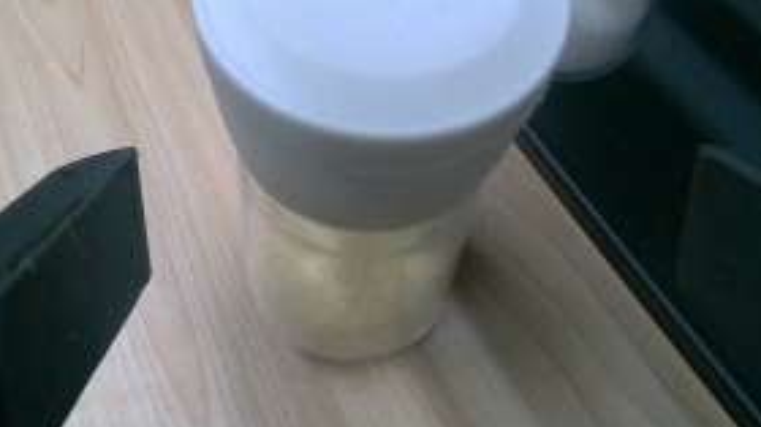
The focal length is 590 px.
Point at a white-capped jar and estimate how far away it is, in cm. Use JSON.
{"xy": [379, 99], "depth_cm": 7.5}
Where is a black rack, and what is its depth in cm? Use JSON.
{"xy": [650, 140], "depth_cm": 22.3}
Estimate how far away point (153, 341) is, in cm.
18.4
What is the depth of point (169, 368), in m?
0.18
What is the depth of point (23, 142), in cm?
21.9
